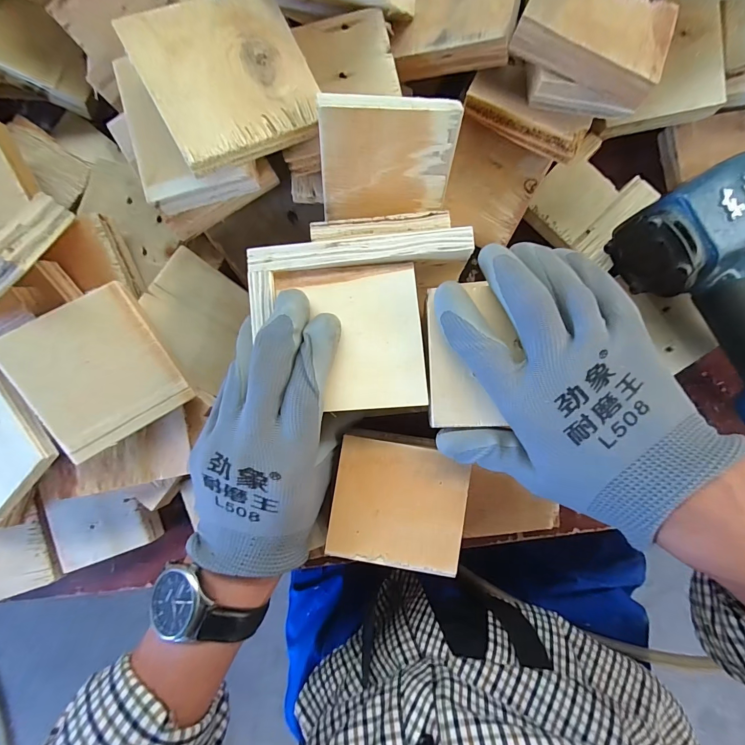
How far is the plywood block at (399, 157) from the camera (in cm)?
23.4
